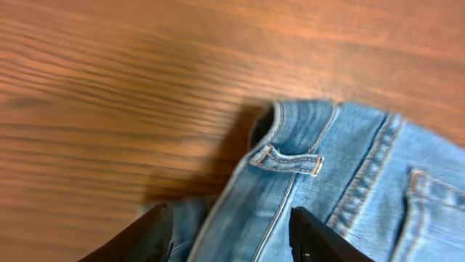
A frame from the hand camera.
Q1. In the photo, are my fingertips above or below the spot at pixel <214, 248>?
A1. Above.

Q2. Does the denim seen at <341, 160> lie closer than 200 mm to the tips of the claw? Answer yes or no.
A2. Yes.

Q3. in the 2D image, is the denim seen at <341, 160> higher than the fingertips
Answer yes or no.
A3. Yes.

